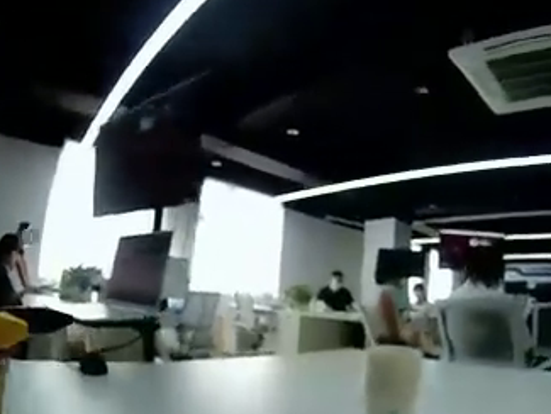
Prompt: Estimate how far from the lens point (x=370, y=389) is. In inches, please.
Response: about 16.4 in

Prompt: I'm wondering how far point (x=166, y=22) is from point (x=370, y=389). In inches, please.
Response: about 102.2 in

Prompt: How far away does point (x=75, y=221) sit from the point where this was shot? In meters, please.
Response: about 4.511 m

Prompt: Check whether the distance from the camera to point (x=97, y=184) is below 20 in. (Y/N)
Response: N

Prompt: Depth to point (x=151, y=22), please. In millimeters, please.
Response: about 2760 mm

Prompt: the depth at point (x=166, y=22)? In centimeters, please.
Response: about 225.8 cm

